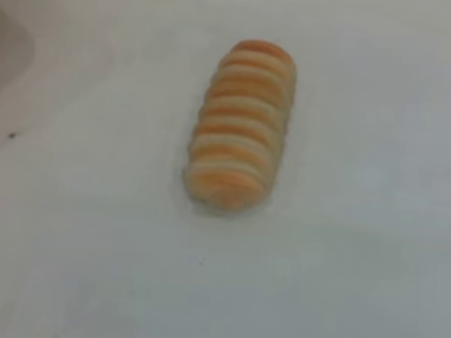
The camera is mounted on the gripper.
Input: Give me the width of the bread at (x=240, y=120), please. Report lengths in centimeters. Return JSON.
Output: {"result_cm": 6.4}
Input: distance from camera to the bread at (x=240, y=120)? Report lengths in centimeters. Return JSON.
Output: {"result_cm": 50.2}
